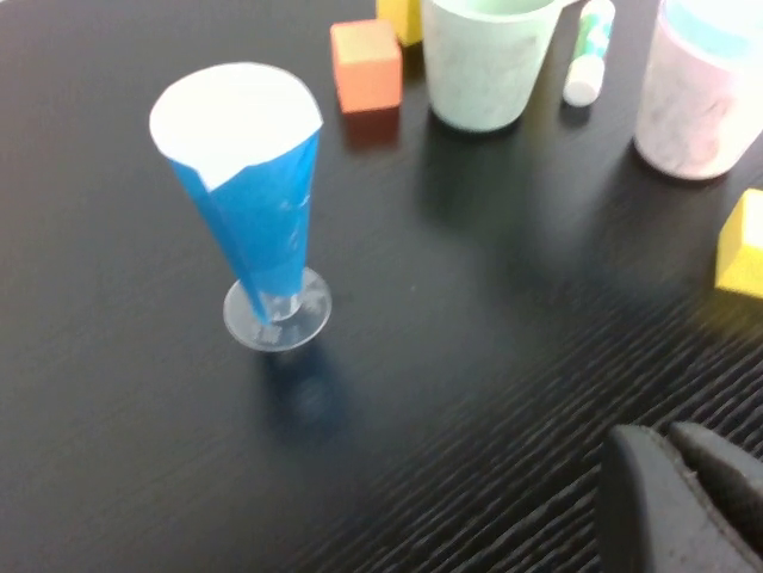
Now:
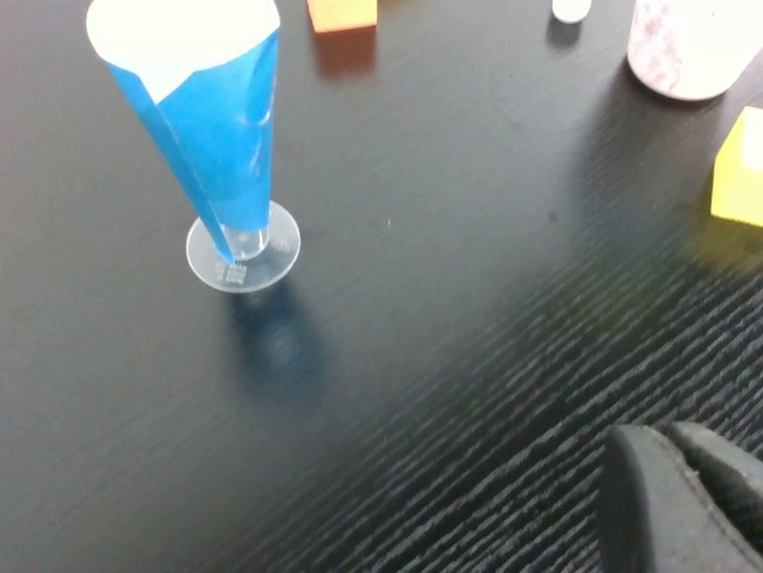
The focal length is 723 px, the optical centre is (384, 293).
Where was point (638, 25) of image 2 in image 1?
[644, 113]
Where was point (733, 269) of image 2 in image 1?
[738, 338]
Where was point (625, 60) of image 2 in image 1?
[632, 143]
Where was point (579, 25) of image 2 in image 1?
[588, 108]
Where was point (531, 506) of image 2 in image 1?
[549, 559]
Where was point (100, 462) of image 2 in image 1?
[142, 510]
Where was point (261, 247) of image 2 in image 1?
[294, 310]
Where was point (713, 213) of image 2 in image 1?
[717, 285]
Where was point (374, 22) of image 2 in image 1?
[398, 103]
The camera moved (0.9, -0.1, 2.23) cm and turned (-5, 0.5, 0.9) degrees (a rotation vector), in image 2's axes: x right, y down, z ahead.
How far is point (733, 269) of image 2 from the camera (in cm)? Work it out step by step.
In image 1: (738, 338)
Lens distortion: small
Without the rotation = (738, 338) rotated by (5, -0.5, -0.9) degrees = (730, 269)
Shift in x = 730 - 733 = -3 px, too small to triangulate
Depth ≈ 32.5 cm
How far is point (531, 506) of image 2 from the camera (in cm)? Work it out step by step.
In image 1: (549, 559)
Lens distortion: small
Without the rotation = (549, 559) rotated by (5, -0.5, -0.9) degrees = (542, 487)
Shift in y = 487 - 506 = -19 px
Pixels from centre = 487 - 293 = 194 px
Depth = (focal length * move down - pixels from centre * move ahead) / shift = (723 * (-0.1) - 194 * 2.23) / (-19) = (-72.3 - 432.62) / (-19) = -504.92 / (-19) = 26.6 cm
